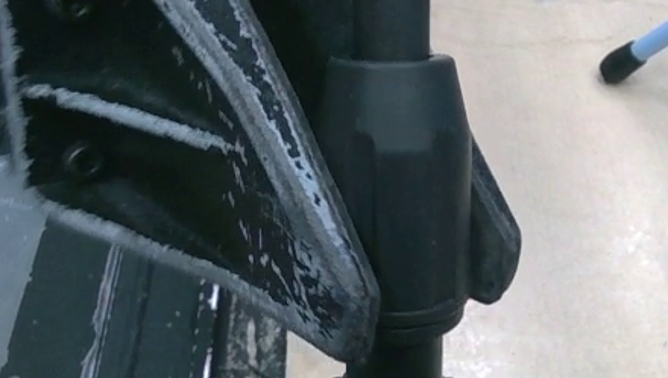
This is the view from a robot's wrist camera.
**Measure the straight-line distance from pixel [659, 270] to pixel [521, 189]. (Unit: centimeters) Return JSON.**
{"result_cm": 9.1}

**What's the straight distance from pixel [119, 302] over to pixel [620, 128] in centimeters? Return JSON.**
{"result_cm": 31.5}

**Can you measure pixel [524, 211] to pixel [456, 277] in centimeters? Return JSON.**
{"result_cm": 29.3}

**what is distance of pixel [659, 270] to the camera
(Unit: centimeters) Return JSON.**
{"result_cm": 33.8}

